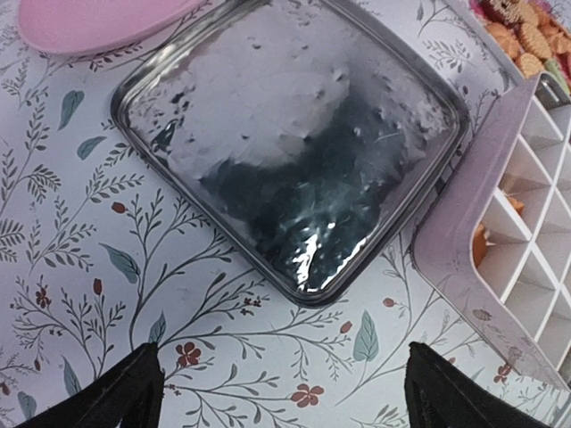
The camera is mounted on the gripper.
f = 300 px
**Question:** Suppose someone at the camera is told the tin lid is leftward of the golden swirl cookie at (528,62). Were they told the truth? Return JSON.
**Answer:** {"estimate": "yes"}

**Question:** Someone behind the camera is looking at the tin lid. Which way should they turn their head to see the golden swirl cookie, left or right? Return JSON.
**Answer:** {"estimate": "right"}

